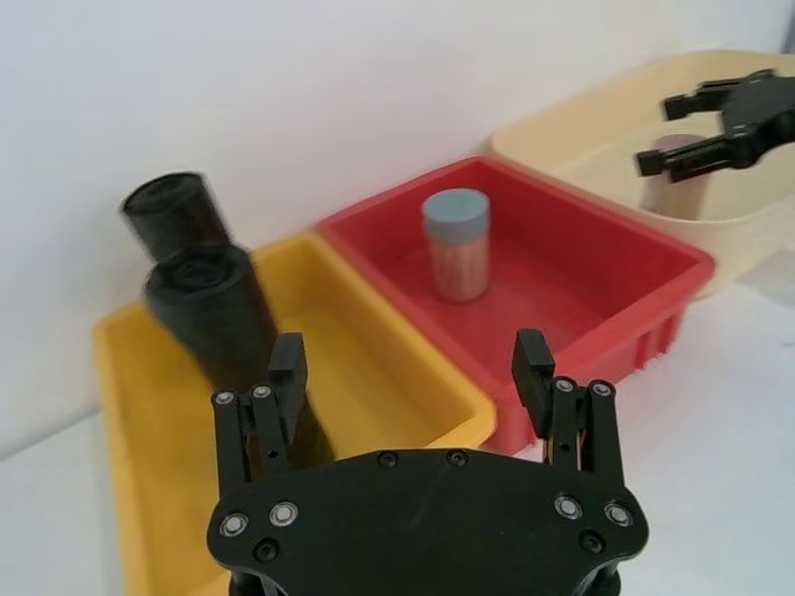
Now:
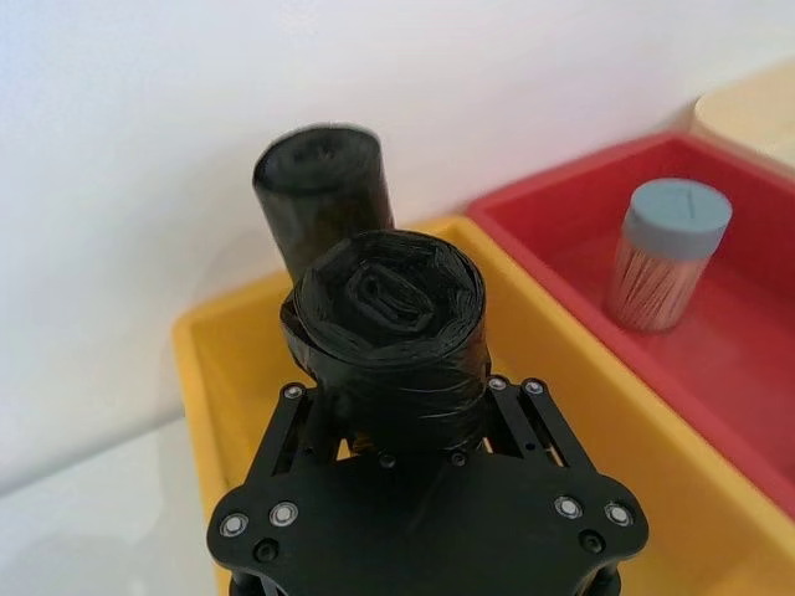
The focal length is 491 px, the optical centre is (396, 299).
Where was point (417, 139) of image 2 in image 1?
[263, 178]
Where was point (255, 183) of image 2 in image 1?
[124, 211]
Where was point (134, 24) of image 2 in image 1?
[41, 120]
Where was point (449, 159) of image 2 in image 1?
[292, 191]
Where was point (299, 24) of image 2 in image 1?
[158, 110]
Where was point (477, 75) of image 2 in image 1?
[300, 130]
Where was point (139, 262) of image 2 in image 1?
[61, 281]
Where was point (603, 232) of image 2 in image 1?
hidden
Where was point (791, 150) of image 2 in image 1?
[591, 164]
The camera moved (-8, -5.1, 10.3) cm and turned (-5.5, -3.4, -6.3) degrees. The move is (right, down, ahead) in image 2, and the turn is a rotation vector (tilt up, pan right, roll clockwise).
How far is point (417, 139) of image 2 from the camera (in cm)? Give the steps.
Match in image 1: (263, 178)
Lens distortion: small
Corrected for the turn = (263, 178) rotated by (5.5, 3.4, 6.3) degrees = (307, 116)
Disparity in x = 307 - 417 = -110 px
Pixels from centre = 307 - 396 = -89 px
Depth = (focal length * move right - pixels from centre * move ahead) / disparity = (491 * (-8) - (-89) * 10.3) / (-110) = (-3928 - (-916.7)) / (-110) = -3011.3 / (-110) = 27.4 cm
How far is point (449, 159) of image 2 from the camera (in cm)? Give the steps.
Match in image 1: (292, 191)
Lens distortion: small
Corrected for the turn = (292, 191) rotated by (5.5, 3.4, 6.3) degrees = (335, 132)
Disparity in x = 335 - 449 = -114 px
Pixels from centre = 335 - 396 = -61 px
Depth = (focal length * move right - pixels from centre * move ahead) / disparity = (491 * (-8) - (-61) * 10.3) / (-114) = (-3928 - (-628.3)) / (-114) = -3299.7 / (-114) = 28.9 cm
